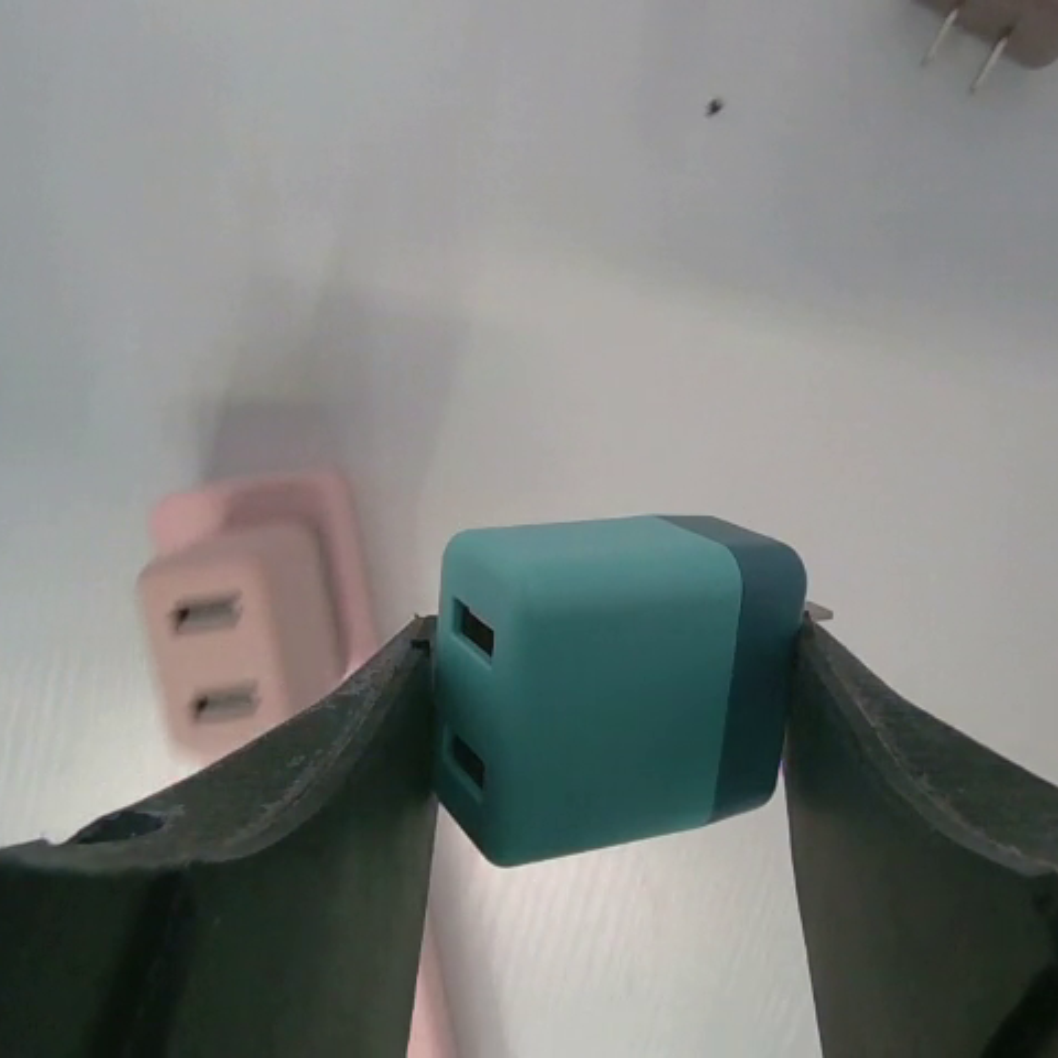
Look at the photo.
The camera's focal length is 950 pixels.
Input: width of the teal plug?
Output: 4.7 centimeters.
